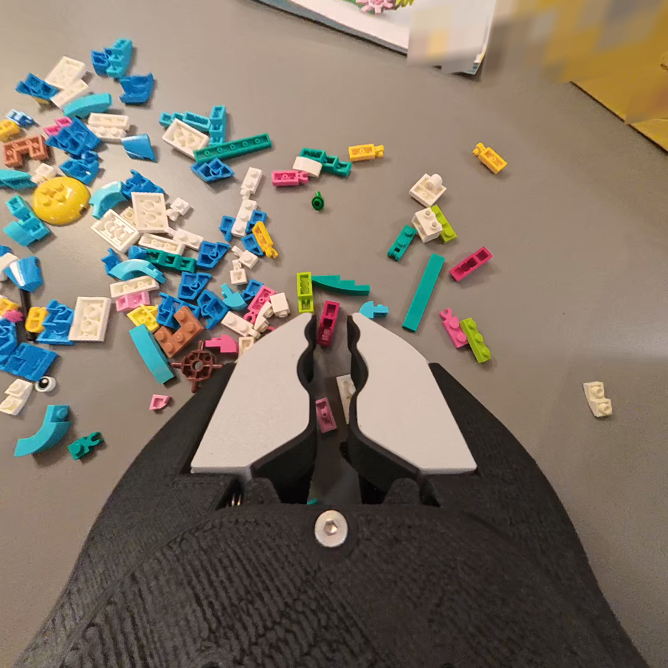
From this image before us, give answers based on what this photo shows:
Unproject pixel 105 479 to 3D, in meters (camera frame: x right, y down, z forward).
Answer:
(-0.112, 0.072, 0.138)

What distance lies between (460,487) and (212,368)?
12.2cm

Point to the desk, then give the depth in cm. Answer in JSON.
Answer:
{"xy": [567, 459], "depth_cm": 14.1}

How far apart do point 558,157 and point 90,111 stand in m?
0.306

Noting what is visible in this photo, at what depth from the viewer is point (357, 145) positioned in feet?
0.580

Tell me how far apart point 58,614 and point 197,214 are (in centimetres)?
17.8

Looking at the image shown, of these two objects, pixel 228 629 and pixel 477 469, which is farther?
pixel 477 469

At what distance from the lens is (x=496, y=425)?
7.4 cm

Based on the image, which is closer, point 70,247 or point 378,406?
point 378,406

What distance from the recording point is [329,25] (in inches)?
8.07

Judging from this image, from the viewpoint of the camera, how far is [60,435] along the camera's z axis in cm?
14.0

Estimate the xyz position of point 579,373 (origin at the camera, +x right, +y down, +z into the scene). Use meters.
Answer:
(0.132, 0.021, 0.151)

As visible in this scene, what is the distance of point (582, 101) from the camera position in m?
0.191

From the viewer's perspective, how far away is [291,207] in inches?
6.81

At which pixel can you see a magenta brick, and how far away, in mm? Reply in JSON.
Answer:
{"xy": [328, 323], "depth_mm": 155}

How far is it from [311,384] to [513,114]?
22.3 centimetres

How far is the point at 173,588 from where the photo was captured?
0.141 ft

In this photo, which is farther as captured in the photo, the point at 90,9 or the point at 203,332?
the point at 90,9

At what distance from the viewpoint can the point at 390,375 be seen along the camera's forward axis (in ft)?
0.295
